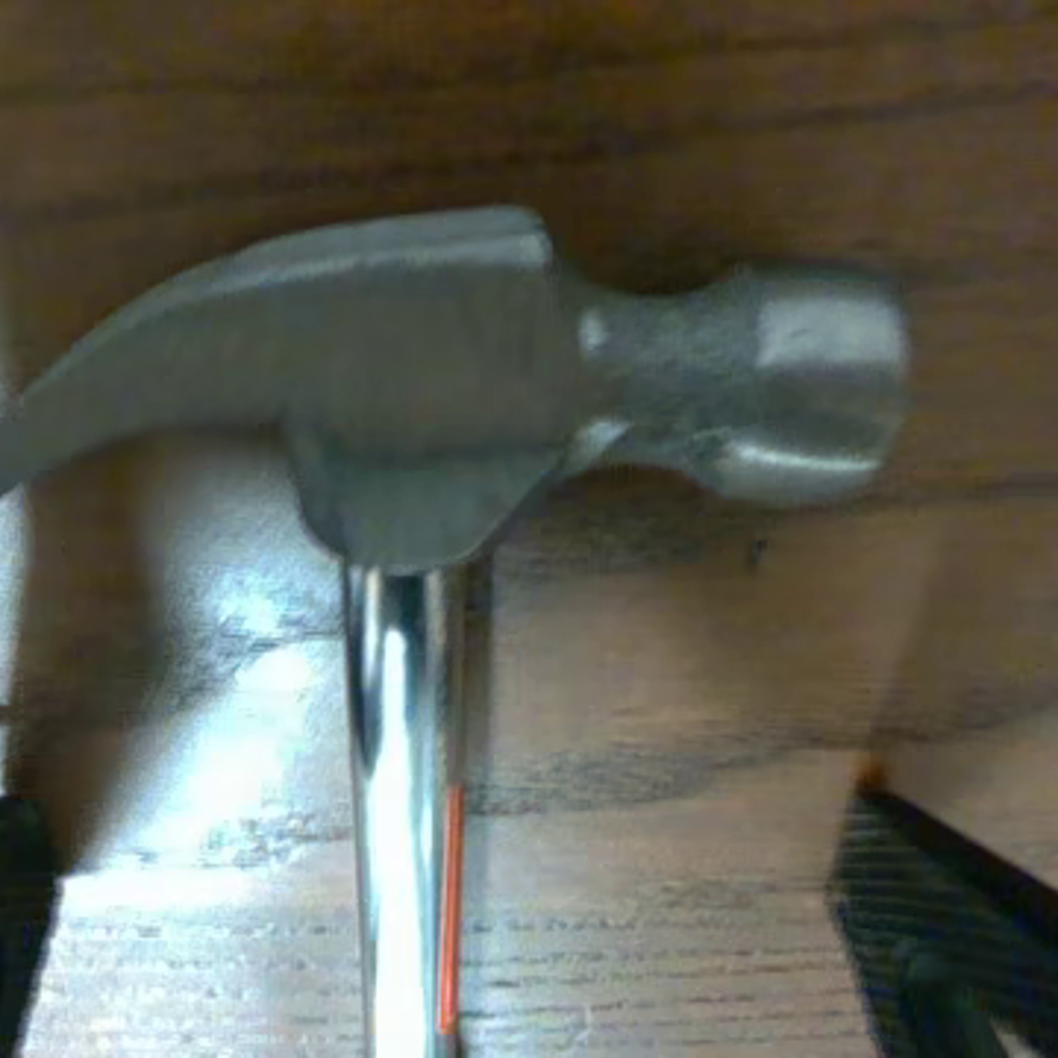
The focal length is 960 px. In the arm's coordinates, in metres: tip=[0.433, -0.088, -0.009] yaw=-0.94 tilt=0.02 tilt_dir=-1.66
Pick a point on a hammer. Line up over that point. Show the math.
Hammer: pixel (456, 377)
Going straight down, the gripper lands at: (435, 874)
Gap right in the image ≈ 0.001 m
Gap up in the image ≈ 0.055 m
Image right, in the arm's axes = (cos(yaw), sin(yaw)) = (cos(-0.94), sin(-0.94)) = (0.590, -0.808)
Image up, in the arm's axes = (-sin(yaw), cos(yaw)) = (0.808, 0.590)
Move = gap right * image right + gap up * image up = 0.001 * (0.590, -0.808) + 0.055 * (0.808, 0.590) = (0.045, 0.032) m
Target = tip + move = (0.433, -0.088) + (0.045, 0.032) = (0.478, -0.056) m
Length of the move = sqrt(0.045^2 + 0.032^2) = 0.055 m
Lined up before moving (within 0.02 m)? 0.055 >= 0.02, so no
